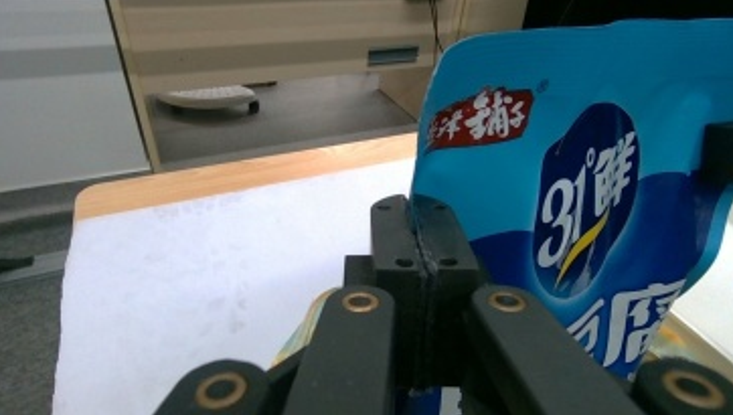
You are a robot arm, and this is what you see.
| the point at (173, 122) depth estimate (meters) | 1.86 |
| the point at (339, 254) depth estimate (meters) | 0.41 |
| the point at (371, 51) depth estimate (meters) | 1.60 |
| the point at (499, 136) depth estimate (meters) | 0.11 |
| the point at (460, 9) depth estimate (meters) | 1.64 |
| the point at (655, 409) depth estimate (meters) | 0.05 |
